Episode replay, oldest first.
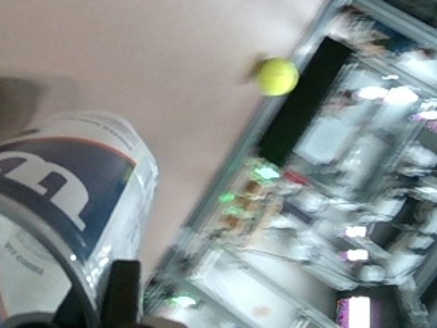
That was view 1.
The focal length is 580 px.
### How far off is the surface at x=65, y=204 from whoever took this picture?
14.4cm

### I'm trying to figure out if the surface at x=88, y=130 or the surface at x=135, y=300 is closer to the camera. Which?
The surface at x=135, y=300

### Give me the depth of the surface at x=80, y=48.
32.0cm

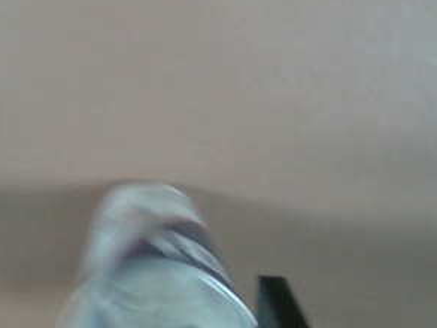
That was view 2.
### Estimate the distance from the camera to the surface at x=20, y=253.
41.8cm

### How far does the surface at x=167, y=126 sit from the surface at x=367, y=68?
15.1cm

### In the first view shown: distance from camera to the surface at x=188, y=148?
83.2cm

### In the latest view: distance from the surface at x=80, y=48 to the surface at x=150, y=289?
22.1cm

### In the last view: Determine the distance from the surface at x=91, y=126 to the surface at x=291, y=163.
14.8cm

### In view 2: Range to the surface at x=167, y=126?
41.8cm

